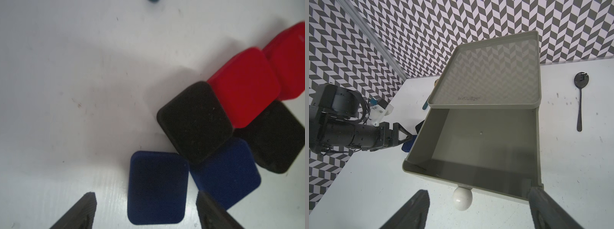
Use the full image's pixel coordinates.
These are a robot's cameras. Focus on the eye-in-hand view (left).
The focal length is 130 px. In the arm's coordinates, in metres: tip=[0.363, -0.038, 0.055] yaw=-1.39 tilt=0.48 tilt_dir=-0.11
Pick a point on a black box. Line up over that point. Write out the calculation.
Black box: at (195, 122)
Spot straight below the gripper: (135, 181)
Offset right in the picture ≈ 0.056 m
Offset up in the picture ≈ 0.049 m
Picture right, in the arm's axes = (cos(yaw), sin(yaw)) = (cos(-1.39), sin(-1.39)) = (0.180, -0.984)
Picture up, in the arm's axes = (-sin(yaw), cos(yaw)) = (0.984, 0.180)
Move = offset right × picture right + offset up × picture up = 0.056 × (0.180, -0.984) + 0.049 × (0.984, 0.180) = (0.058, -0.046) m
Goal = tip + move = (0.363, -0.038) + (0.058, -0.046) = (0.421, -0.084) m
Distance to move = √(0.058² + (-0.046)²) = 0.074 m
Already lined up (within 0.02 m)? 0.074 ≥ 0.02, so no
